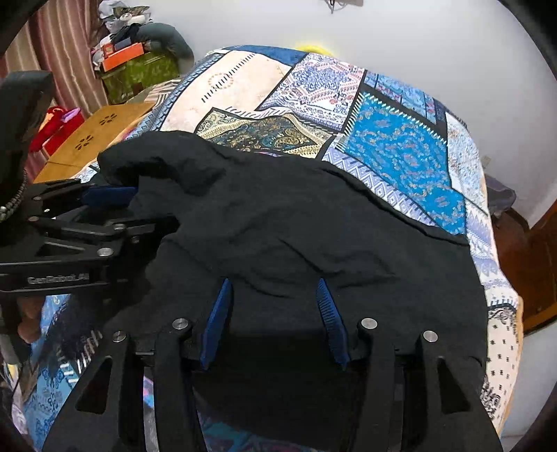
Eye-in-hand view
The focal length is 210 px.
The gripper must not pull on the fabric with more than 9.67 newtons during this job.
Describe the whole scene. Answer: A black fabric item with blue strips lies on a patchwork cover with blue, white and multicoloured patches. A black mechanical gripper reaches in from the left and is at the edge of the fabric. Behind it are a pale wall, a curtain, a wooden surface and a few stacked items.
What distance is the point at x=356, y=301 from the camera at? Answer in metres. Answer in JSON. Answer: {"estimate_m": 0.110}
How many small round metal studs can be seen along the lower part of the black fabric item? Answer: There are four small round metal studs.
When you look at this picture and think about how far things are from the camera, which would you say is nearer, the green box at x=139, y=75 or the point at x=327, y=250? Answer in JSON. Answer: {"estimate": "point at x=327, y=250"}
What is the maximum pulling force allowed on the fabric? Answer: The maximum pulling force allowed is 9.67 newtons.
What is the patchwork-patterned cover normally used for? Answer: Covering a bed
